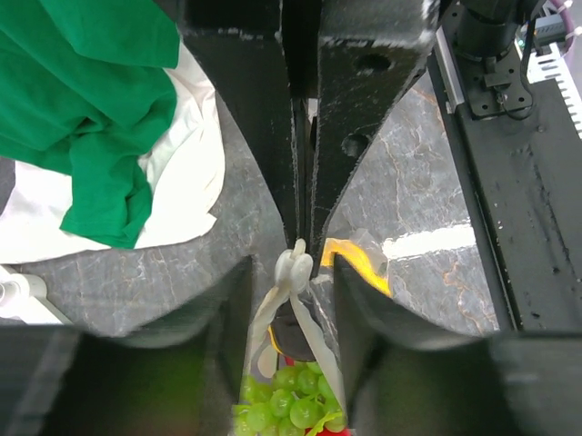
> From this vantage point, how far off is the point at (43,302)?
45.6cm
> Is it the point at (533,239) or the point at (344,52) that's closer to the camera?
the point at (344,52)
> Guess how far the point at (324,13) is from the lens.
6.6cm
